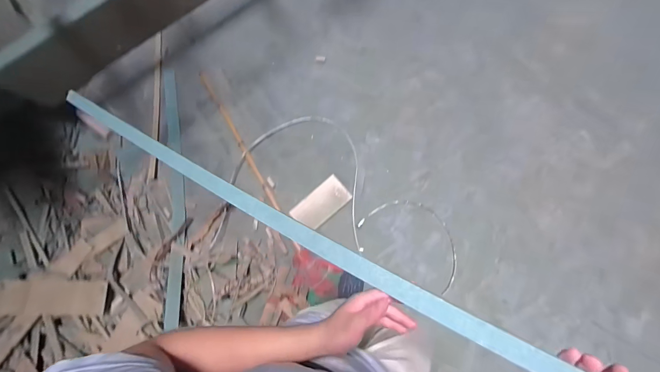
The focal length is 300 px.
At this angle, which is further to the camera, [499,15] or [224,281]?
[499,15]

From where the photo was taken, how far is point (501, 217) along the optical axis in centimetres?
133.2

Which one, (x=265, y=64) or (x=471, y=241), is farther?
(x=265, y=64)

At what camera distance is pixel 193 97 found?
1.57 m

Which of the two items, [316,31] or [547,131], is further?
[316,31]

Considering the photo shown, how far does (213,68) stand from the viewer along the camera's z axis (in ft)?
5.00

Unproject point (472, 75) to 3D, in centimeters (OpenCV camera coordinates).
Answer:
(66.7, -51.4, 142.2)

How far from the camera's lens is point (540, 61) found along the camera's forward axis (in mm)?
1395

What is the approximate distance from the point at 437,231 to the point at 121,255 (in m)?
1.45

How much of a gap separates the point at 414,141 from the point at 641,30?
47.79 inches

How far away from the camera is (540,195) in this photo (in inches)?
51.53

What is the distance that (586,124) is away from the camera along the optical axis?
1.41m

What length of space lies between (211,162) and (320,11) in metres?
0.93

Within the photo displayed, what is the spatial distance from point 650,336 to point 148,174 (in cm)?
226.8

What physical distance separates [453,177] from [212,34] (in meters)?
1.39

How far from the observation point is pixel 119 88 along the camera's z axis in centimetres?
152.8

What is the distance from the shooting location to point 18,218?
1473mm

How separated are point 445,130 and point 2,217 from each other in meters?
2.18

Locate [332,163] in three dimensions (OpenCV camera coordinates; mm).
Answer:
(12, -108, 1468)

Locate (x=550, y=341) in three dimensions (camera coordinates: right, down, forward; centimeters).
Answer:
(89.1, 62.4, 122.7)

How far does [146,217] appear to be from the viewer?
4.735 ft
